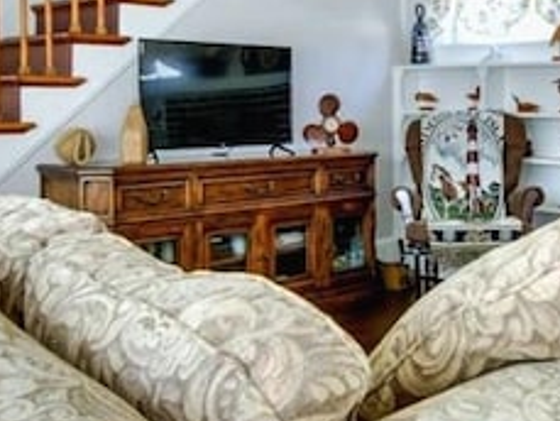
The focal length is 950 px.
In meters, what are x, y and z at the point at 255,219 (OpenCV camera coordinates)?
(-0.11, 0.04, 4.76)

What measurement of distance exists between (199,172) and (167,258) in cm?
42

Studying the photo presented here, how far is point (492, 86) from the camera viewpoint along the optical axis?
18.1 ft

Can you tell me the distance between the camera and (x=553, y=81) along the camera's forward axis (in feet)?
17.4

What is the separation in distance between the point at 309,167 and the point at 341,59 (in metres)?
0.97

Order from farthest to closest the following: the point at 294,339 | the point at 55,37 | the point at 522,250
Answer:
the point at 55,37 > the point at 522,250 > the point at 294,339

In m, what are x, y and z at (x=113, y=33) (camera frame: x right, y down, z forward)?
(-0.77, -0.85, 4.80)

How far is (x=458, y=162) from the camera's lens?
198 inches

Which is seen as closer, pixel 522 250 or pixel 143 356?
pixel 143 356

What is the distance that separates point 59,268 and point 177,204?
129 inches

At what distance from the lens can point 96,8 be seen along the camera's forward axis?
489cm

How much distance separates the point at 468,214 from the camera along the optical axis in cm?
496

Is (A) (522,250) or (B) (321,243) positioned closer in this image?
(A) (522,250)

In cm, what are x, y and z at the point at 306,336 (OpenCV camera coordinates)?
(3, 12, 91)

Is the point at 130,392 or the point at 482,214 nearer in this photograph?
the point at 130,392

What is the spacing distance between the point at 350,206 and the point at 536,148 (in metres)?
1.17

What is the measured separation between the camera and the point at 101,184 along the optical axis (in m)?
4.27

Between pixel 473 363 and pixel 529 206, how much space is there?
3.93 metres

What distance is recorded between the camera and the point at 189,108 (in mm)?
4828

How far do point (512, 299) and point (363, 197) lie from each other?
4.16 metres

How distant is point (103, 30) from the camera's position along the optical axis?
479cm

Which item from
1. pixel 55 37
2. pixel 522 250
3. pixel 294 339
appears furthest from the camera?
pixel 55 37

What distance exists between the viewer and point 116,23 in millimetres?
4803
